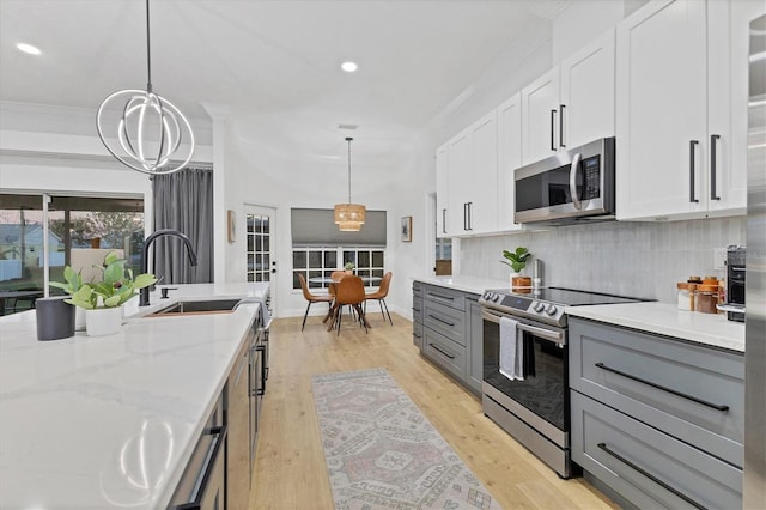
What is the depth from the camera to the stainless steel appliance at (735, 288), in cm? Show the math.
Edges: (735, 245), (735, 320)
Real size across the line of sight ≈ 30.4 cm
Size in the image = 320 − 245 = 75 px
Focal length ≈ 380 px
Distance = focal length × real size / size in the image = 380 × 30.4 / 75 = 154.0 cm
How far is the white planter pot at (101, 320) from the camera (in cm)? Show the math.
Edges: (85, 321), (122, 321)
Real size across the line of sight ≈ 13.5 cm
Size in the image = 122 − 85 = 37 px
Distance = focal length × real size / size in the image = 380 × 13.5 / 37 = 138.6 cm
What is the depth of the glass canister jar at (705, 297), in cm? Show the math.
Edges: (707, 277), (707, 313)
Real size across the line of sight ≈ 16.0 cm
Size in the image = 313 − 277 = 36 px
Distance = focal length × real size / size in the image = 380 × 16.0 / 36 = 168.9 cm
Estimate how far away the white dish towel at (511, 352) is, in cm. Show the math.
Edges: (511, 318), (511, 380)
Real size across the line of sight ≈ 37.6 cm
Size in the image = 380 − 318 = 62 px
Distance = focal length × real size / size in the image = 380 × 37.6 / 62 = 230.5 cm
